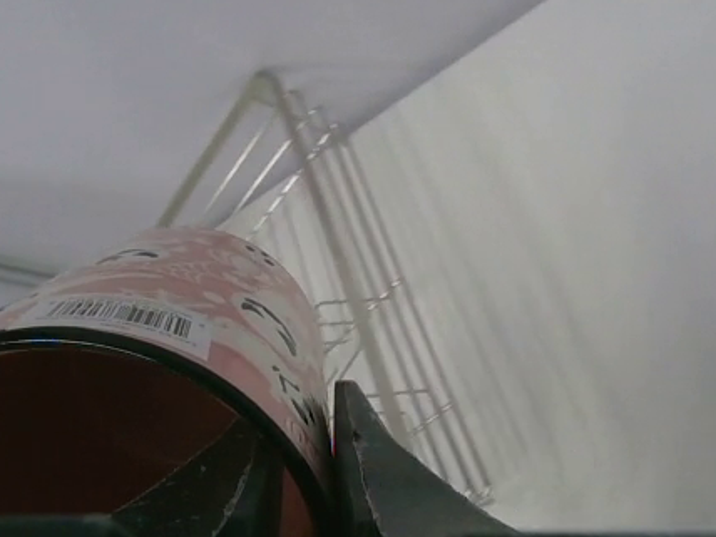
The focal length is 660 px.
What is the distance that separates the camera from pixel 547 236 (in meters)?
0.443

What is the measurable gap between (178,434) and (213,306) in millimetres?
71

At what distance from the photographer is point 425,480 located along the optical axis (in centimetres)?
8.9

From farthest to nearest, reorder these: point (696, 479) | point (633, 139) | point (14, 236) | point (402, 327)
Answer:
point (14, 236) > point (402, 327) > point (633, 139) > point (696, 479)

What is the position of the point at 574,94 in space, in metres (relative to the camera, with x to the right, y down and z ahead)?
(0.145, -0.116, 0.452)

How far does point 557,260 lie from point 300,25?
0.885 ft

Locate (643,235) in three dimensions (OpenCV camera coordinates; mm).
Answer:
(166, -19, 392)

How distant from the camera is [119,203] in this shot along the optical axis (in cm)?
77.5

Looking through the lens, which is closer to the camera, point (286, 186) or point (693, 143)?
point (693, 143)

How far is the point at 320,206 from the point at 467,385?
19.7 centimetres

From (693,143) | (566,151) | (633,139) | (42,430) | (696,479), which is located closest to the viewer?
(42,430)

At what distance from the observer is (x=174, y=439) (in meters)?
0.176

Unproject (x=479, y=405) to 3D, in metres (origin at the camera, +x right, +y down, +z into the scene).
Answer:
(0.083, 0.095, 0.452)

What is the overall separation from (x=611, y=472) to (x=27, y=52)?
1.749ft

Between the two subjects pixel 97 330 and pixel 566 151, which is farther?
pixel 566 151

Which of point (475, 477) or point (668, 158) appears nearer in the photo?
point (668, 158)

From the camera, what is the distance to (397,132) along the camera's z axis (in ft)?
1.928

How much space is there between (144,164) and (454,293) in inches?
15.24

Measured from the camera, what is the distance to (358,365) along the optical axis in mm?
554

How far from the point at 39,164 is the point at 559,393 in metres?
0.572

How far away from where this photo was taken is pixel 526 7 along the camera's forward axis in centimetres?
51.3

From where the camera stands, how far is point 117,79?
568 mm

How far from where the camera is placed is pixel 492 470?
432 millimetres
